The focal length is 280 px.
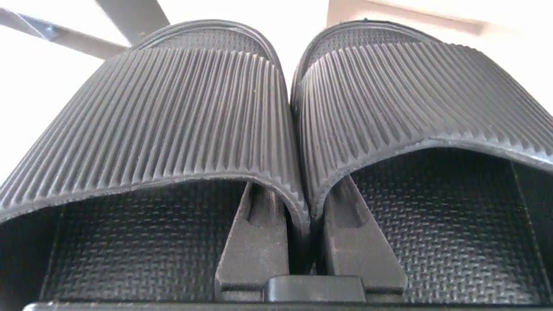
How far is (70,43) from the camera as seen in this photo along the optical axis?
1.822 ft

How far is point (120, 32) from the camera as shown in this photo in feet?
1.390

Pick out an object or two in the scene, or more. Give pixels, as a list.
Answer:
- black slippers (294, 130)

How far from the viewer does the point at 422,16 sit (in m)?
0.409
